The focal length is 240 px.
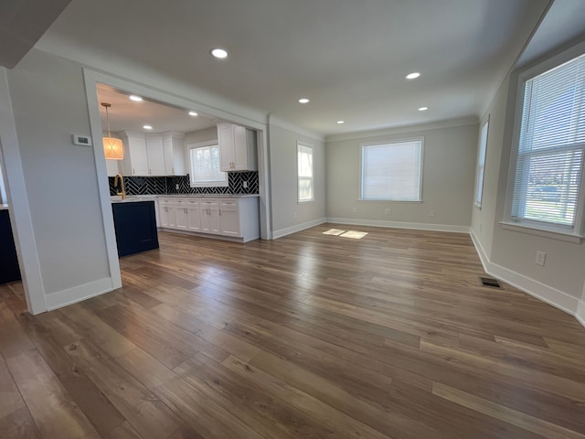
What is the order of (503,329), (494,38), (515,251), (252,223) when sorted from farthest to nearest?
(252,223) → (515,251) → (494,38) → (503,329)

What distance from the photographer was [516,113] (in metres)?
2.61

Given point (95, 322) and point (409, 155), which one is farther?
point (409, 155)

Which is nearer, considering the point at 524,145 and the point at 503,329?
the point at 503,329

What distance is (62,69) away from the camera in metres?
2.19

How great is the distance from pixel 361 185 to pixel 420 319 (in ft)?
15.7

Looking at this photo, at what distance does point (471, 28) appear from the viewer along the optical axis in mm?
2082

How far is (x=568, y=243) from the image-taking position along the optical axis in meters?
2.13

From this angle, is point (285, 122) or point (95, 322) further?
point (285, 122)

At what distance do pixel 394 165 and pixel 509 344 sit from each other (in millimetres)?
4883

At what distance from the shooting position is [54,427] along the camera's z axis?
114cm

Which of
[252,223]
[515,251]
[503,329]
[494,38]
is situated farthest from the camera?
[252,223]

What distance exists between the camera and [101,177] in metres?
2.47

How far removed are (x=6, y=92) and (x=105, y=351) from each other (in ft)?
7.24

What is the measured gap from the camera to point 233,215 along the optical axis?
4.77 metres

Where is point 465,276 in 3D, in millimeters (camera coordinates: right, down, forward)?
(2100, 693, 2898)

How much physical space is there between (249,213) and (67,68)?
3.23 metres

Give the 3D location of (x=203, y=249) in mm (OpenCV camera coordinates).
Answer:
(-1631, 544, 4375)

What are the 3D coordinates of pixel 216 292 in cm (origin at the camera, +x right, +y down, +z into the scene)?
(-82, 78, 258)

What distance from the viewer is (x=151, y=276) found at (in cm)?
304

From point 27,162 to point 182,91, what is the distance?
1807mm

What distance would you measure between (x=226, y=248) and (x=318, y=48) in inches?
133

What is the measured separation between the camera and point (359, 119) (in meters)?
4.99
